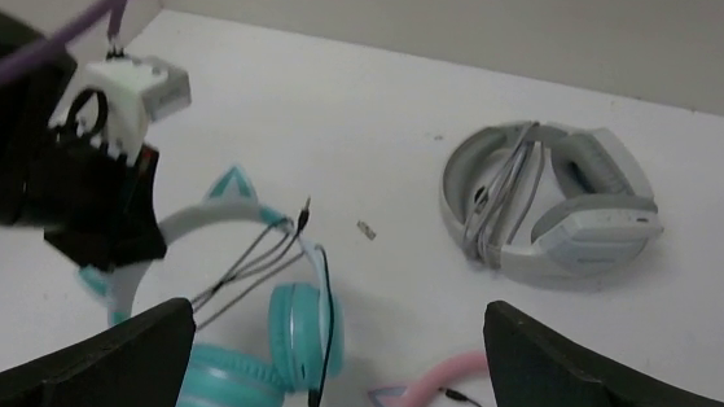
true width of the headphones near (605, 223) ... 206 mm
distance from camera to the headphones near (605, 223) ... 463 mm
